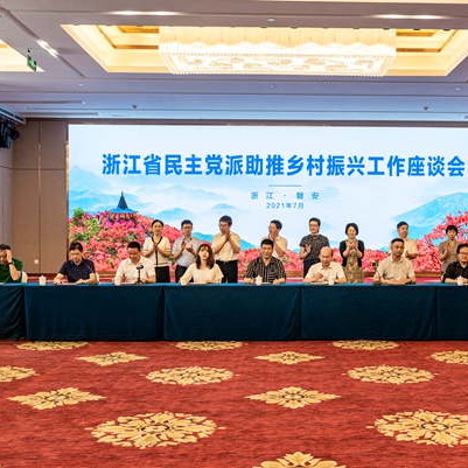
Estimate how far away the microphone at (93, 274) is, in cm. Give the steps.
Edge pixels: (93, 262), (92, 284)
True size parallel to the image plane ~ 29.9 cm
Size in pixels = sqrt((93 - 92)**2 + (284 - 262)**2) = 22 px
Focal length ~ 640 px
Distance = focal length * true size / size in pixels = 640 * 29.9 / 22 = 869.8 cm
